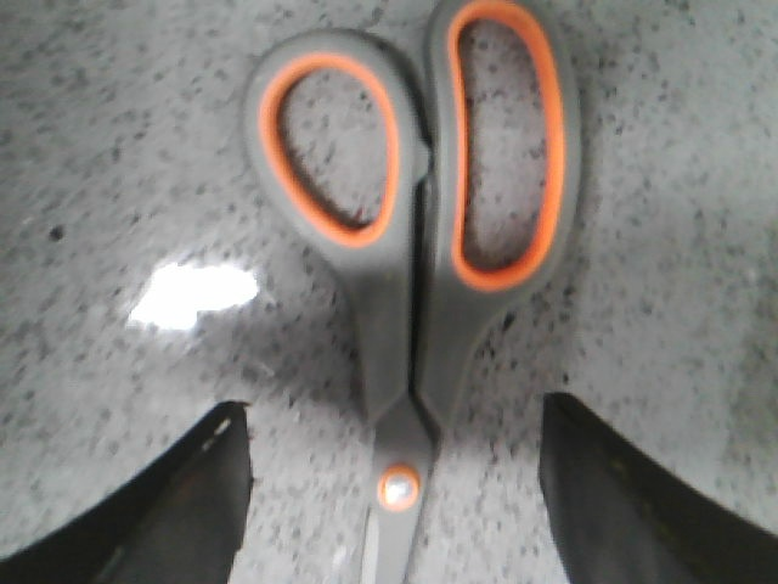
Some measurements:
- left/right shift for the scissors near (422, 303) (centimetres): 0.7 right
- lens-to-scissors near (422, 303) distance (centimetres): 14.8
